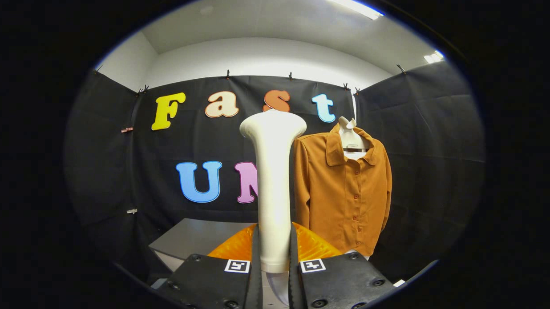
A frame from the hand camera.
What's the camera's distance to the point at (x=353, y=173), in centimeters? roughly 45.5 cm
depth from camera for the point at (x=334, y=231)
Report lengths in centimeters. roughly 41.5 cm
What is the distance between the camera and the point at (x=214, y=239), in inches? roughly 15.5 in
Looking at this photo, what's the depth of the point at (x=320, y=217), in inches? roughly 16.5 in
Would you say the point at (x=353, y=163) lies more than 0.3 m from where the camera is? yes
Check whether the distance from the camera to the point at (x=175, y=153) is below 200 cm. yes
